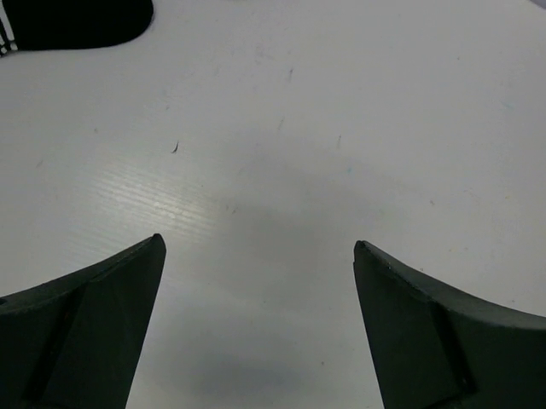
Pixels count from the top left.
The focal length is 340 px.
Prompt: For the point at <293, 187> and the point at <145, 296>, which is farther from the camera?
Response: the point at <293, 187>

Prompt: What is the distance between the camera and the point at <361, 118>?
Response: 36.2 centimetres

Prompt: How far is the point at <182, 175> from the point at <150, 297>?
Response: 18.6 centimetres

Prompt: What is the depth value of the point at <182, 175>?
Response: 30.6 centimetres

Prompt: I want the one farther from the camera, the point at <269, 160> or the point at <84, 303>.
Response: the point at <269, 160>

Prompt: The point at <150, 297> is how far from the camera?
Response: 13.4 centimetres

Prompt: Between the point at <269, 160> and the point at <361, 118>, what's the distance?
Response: 11.7 centimetres

